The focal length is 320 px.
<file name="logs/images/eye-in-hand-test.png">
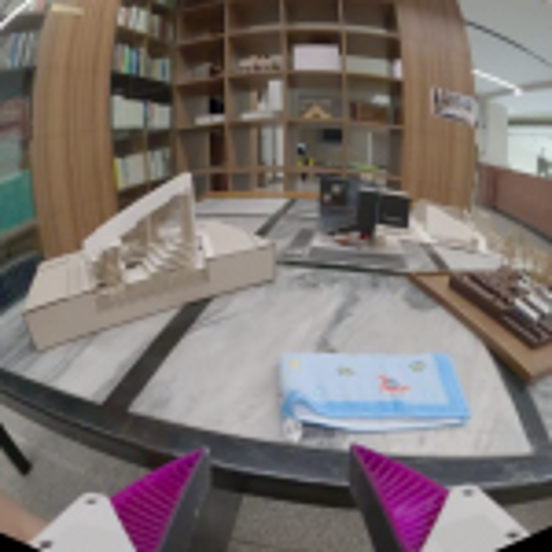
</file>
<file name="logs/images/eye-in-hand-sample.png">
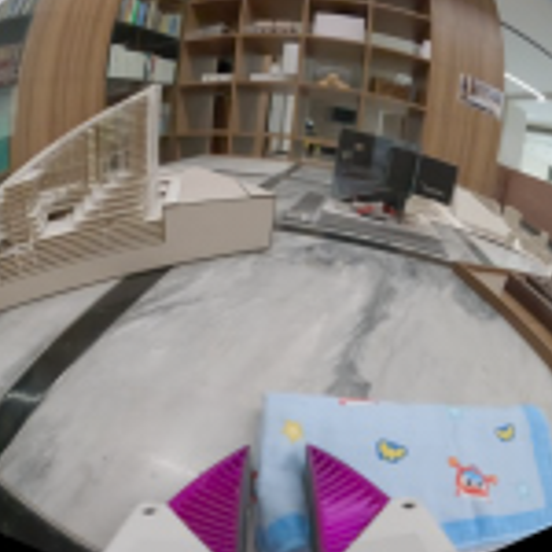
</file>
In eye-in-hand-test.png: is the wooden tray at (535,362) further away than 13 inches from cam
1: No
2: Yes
2
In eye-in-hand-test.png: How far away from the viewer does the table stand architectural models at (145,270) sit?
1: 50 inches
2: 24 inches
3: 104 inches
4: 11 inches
2
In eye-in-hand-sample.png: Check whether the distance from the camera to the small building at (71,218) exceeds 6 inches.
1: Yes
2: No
1
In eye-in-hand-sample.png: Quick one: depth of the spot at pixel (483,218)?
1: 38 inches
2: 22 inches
1
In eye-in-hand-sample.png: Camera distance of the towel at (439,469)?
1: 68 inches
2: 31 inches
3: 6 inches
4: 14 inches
3
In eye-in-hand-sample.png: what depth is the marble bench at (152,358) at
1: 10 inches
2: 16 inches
1
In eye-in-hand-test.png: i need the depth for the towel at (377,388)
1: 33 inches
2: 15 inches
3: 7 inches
2
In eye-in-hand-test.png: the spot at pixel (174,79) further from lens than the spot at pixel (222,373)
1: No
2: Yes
2
